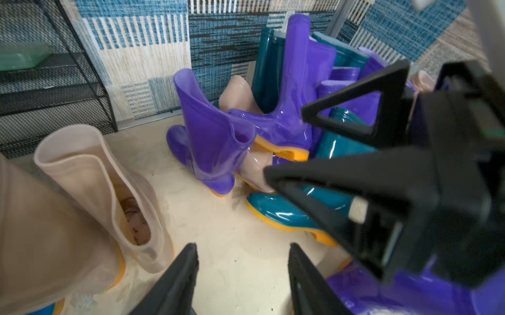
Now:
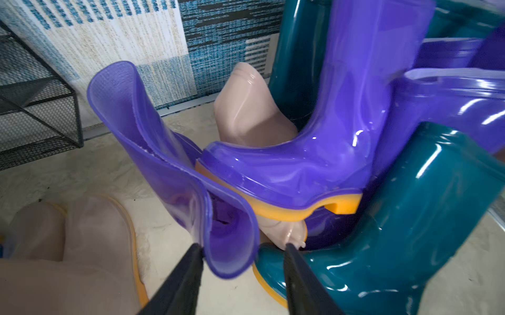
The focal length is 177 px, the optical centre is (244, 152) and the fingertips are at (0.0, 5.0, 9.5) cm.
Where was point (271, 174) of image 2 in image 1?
[260, 123]
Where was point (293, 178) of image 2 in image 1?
[270, 127]
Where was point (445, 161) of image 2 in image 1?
[346, 126]
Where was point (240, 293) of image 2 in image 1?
[237, 231]
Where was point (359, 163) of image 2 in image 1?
[303, 127]
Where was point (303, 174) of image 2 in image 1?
[275, 126]
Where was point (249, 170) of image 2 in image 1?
[250, 119]
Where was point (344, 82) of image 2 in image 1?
[293, 85]
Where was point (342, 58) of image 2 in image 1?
[291, 73]
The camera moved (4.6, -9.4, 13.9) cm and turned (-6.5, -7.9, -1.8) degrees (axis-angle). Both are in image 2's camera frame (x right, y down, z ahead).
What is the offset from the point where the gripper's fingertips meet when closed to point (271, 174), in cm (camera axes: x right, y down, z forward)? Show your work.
Same point in image 1: (260, 123)
Lens distortion: small
Without the rotation = (260, 123) rotated by (6.5, 7.9, 1.8) degrees = (287, 102)
Disparity in y = 102 - 174 = -72 px
Pixels from centre = 102 - 152 = -50 px
Depth = (focal length · move down - pixels from centre · move ahead) / disparity = (177 · (-9.4) - (-50) · 13.9) / (-72) = (-1663.8 - (-695)) / (-72) = -968.8 / (-72) = 13.5 cm
Right of the camera ≈ 2.0 cm
Down from the camera ≈ 1.5 cm
Offset = (right, down, depth) - fingertips = (2.0, 1.5, 13.5) - (0.0, 5.0, 9.5) = (2.0, -3.5, 4.0) cm
Between the fingers? no
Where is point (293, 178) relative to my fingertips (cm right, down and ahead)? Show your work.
Same point in image 1: (270, 127)
Lens distortion: small
Without the rotation = (270, 127) rotated by (6.5, 7.9, 1.8) degrees = (298, 106)
Disparity in y = 106 - 178 = -72 px
Pixels from centre = 106 - 152 = -46 px
Depth = (focal length · move down - pixels from centre · move ahead) / disparity = (177 · (-9.4) - (-46) · 13.9) / (-72) = (-1663.8 - (-639.4)) / (-72) = -1024.4 / (-72) = 14.2 cm
Right of the camera ≈ 3.9 cm
Down from the camera ≈ 1.9 cm
Offset = (right, down, depth) - fingertips = (3.9, 1.9, 14.2) - (0.0, 5.0, 9.5) = (3.9, -3.1, 4.7) cm
Between the fingers? no
